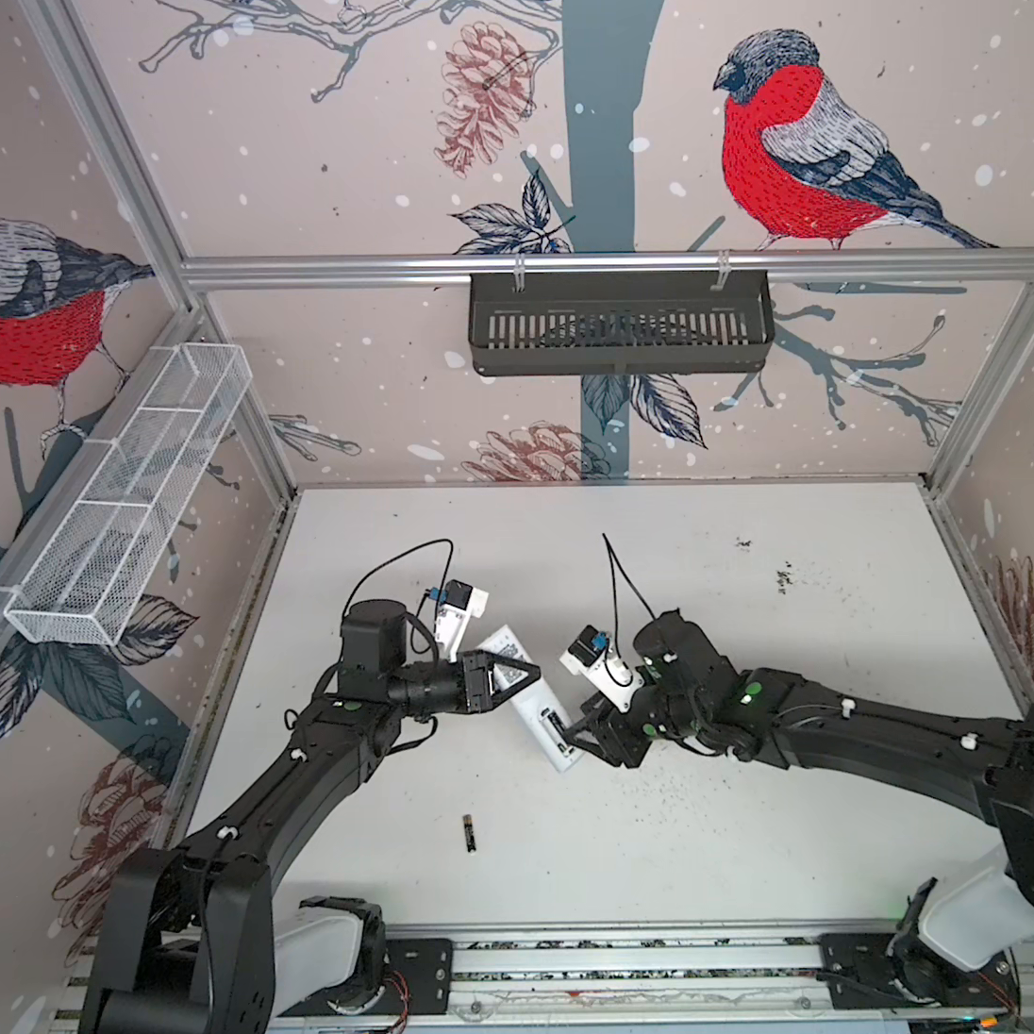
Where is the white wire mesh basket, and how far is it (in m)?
(97, 573), 0.732 m
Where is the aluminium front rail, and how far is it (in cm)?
(592, 975), 76.1 cm
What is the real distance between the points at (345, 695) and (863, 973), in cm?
62.3
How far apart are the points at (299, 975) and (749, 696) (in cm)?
44.0
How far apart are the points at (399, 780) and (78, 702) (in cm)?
38.2
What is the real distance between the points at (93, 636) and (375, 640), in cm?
27.0
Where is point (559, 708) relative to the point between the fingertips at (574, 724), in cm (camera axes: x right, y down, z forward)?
-1.7, -2.0, -0.7
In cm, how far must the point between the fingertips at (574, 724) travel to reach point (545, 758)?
5.2
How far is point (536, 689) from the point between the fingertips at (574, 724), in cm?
6.5
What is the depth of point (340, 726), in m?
0.616
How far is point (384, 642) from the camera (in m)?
0.687
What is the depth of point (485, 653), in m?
0.756
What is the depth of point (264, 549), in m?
1.241
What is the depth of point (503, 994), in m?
0.740
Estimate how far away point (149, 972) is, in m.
0.423
